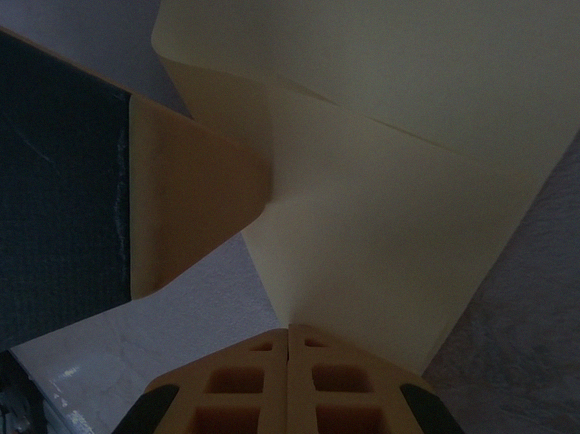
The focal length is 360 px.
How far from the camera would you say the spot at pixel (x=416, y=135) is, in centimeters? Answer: 6.8 cm
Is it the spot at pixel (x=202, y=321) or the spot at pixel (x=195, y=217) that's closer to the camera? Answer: the spot at pixel (x=195, y=217)
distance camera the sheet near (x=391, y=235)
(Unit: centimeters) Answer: 7.6 cm
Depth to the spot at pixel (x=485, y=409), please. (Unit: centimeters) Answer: 7.4 cm
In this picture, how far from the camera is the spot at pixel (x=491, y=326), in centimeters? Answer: 6.9 cm
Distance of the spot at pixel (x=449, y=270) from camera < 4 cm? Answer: no
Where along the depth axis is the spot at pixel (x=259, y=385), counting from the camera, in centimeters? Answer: 7.3 cm
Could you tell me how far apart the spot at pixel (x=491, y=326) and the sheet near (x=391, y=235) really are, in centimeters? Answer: 2.6 cm
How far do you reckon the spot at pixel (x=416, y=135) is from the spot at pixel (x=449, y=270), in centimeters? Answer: 2.7 cm
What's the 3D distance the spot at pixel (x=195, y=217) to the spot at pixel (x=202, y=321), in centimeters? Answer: 7.1 cm
